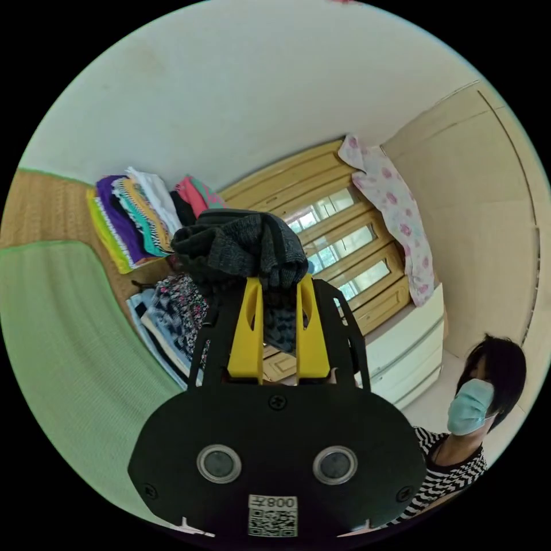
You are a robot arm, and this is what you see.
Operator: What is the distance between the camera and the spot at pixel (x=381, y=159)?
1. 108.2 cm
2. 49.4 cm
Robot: 1.
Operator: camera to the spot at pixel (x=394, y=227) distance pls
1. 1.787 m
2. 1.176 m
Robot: 2.
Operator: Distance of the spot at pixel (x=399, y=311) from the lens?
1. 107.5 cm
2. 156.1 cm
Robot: 2.
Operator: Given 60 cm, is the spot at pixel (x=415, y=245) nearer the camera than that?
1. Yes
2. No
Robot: 2.
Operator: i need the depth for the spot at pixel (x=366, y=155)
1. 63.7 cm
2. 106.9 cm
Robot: 2.
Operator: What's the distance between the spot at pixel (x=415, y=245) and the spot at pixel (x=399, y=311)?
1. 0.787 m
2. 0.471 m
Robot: 1.
